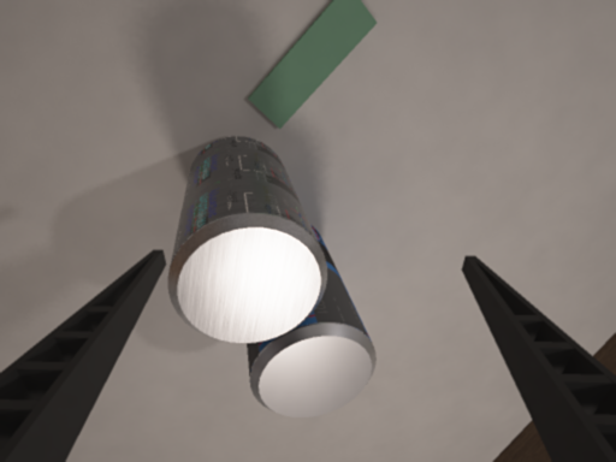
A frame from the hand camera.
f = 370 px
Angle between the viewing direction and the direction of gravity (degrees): 31 deg
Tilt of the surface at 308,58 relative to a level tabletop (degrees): 0 deg
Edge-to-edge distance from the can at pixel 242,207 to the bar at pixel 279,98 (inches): 0.5 inches
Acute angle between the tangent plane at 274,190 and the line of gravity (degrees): 0 deg
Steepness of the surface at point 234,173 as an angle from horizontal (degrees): 90 deg
